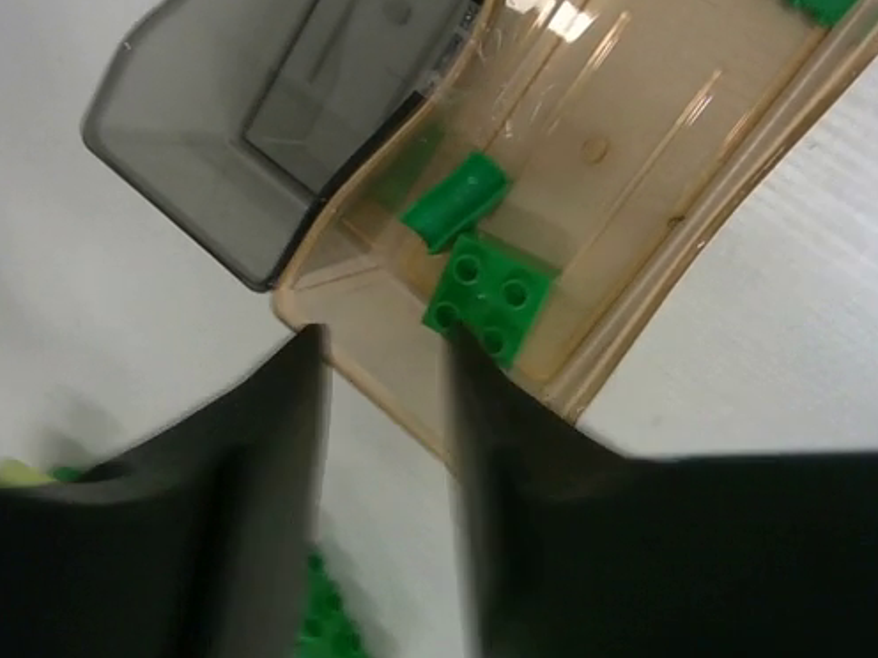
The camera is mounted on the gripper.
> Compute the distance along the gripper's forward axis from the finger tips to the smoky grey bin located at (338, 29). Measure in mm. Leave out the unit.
131
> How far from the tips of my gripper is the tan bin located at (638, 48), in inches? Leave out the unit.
4.7
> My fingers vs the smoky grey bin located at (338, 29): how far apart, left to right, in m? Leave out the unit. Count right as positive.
-0.019
